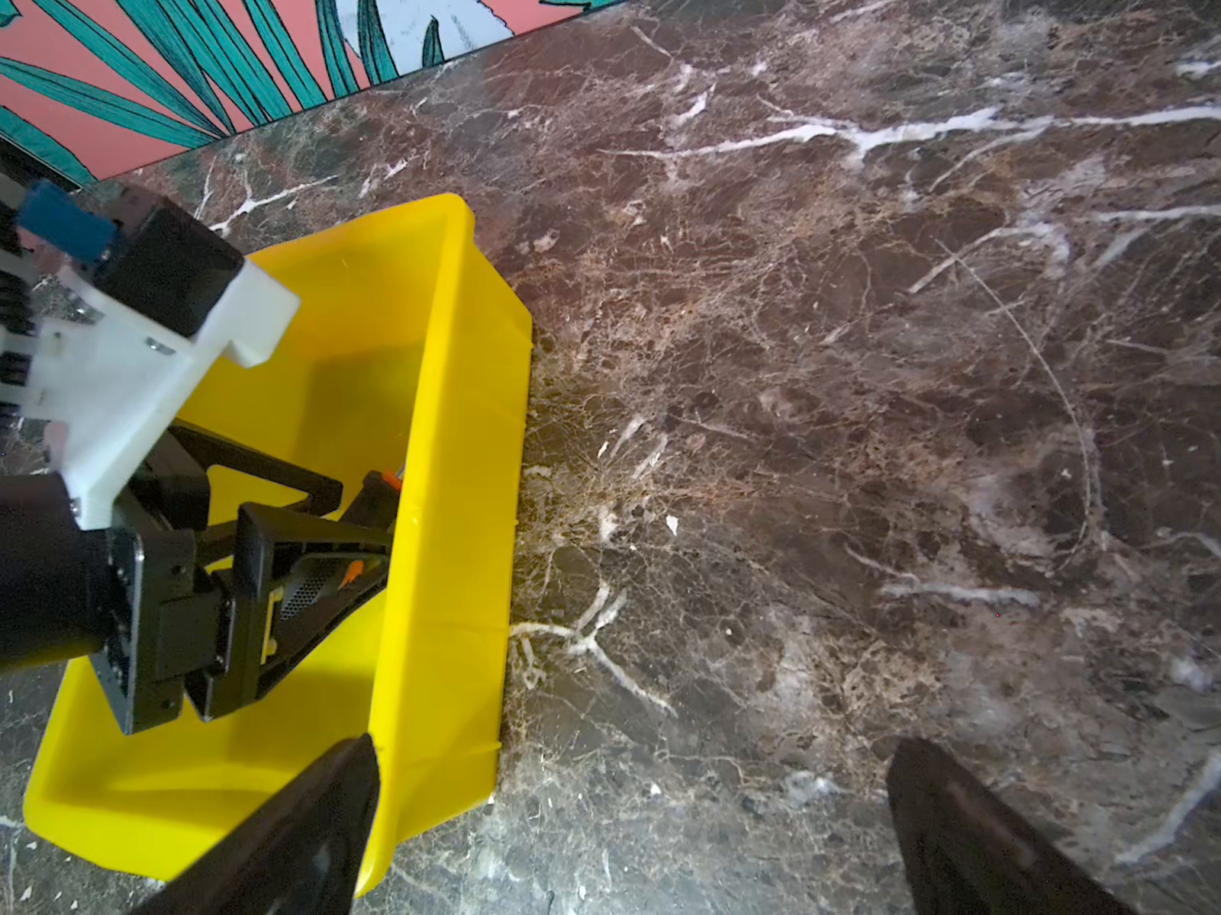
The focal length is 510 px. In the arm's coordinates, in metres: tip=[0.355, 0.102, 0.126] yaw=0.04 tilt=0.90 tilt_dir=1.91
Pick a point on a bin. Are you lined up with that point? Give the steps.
Bin: at (393, 379)
Going straight down, the gripper lands at: (728, 727)
Offset right in the image ≈ -0.174 m
Offset up in the image ≈ 0.168 m
Image right, in the arm's axes = (cos(yaw), sin(yaw)) = (cos(0.04), sin(0.04)) = (0.999, 0.040)
Image up, in the arm's axes = (-sin(yaw), cos(yaw)) = (-0.040, 0.999)
Move = offset right * image right + offset up * image up = -0.174 * (0.999, 0.040) + 0.168 * (-0.040, 0.999) = (-0.181, 0.161) m
Target = tip + move = (0.355, 0.102) + (-0.181, 0.161) = (0.174, 0.263) m
Length of the move = sqrt((-0.181)^2 + 0.161^2) = 0.242 m
Lined up (within 0.02 m)? 0.242 >= 0.02, so no
